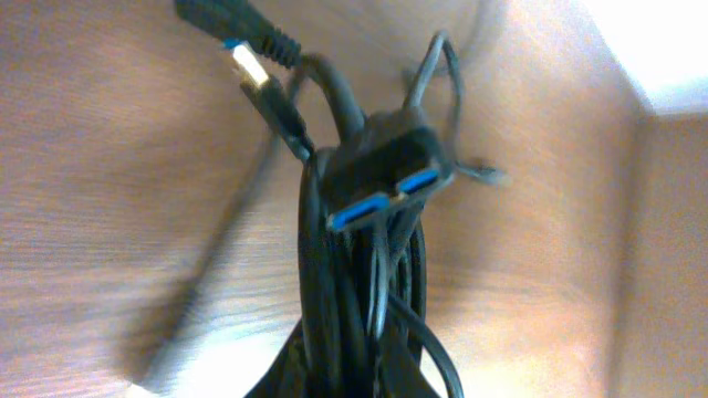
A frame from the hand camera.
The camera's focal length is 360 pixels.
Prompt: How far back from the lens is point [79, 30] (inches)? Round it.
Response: 5in

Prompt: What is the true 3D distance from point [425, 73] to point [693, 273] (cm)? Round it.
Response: 85cm

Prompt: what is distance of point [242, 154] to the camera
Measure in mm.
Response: 167mm

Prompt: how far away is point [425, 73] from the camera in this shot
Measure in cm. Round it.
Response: 25cm

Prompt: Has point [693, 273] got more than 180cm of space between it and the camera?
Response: nope

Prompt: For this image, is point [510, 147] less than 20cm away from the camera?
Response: nope

